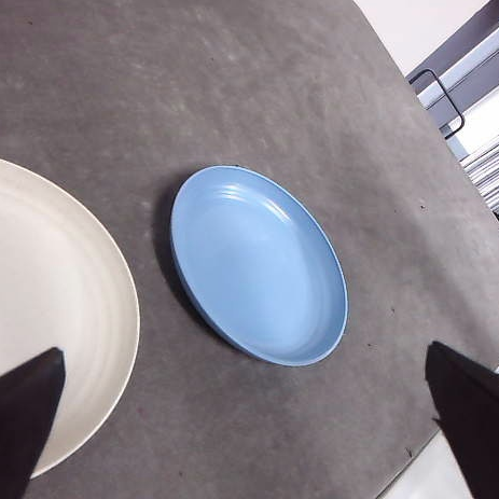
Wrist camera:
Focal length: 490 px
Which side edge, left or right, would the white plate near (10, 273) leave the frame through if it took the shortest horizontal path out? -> Left.
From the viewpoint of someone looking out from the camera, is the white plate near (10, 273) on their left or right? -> Left.
